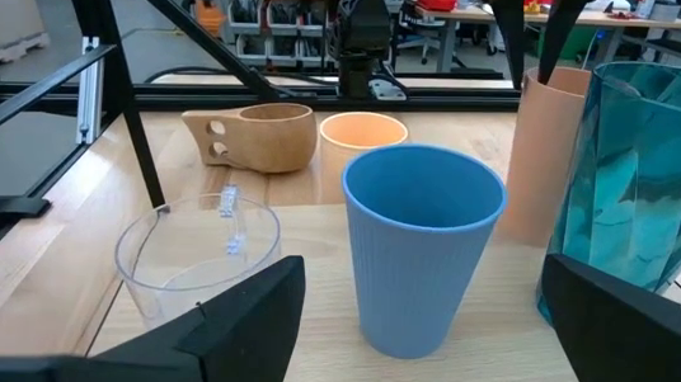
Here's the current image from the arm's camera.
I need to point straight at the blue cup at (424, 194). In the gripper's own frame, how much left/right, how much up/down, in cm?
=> 1.4 cm to the right, 2.8 cm down
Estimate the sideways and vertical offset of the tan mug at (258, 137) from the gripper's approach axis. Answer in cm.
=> 15.1 cm to the left, 3.9 cm down
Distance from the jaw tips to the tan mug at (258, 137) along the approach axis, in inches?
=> About 14.1 in
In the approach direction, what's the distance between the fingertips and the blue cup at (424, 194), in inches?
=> About 5.4 in
